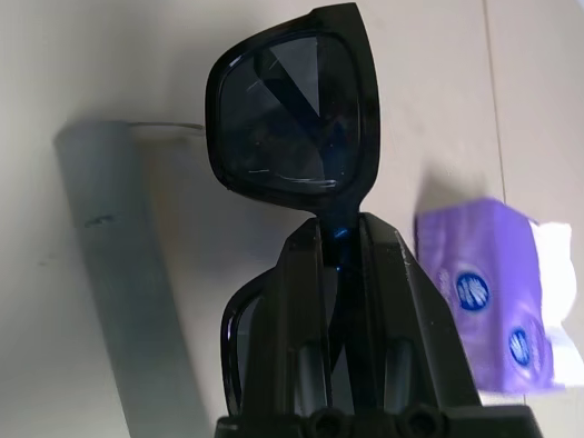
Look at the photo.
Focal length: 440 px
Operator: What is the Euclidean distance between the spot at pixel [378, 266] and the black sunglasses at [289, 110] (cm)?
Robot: Estimated: 5.4cm.
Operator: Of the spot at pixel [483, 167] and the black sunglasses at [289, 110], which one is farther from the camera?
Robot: The farther one is the spot at pixel [483, 167].
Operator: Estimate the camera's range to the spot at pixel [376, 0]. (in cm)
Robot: It's about 33.0cm away.
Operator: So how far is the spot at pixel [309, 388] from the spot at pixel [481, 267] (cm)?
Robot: That's roughly 21.6cm.
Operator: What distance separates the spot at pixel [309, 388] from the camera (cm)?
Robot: Depth: 8.3cm.
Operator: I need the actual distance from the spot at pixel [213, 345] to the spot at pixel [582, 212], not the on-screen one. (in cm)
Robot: The distance is about 58.0cm.
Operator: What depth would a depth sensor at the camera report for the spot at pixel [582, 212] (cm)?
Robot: I'd estimate 57.8cm.
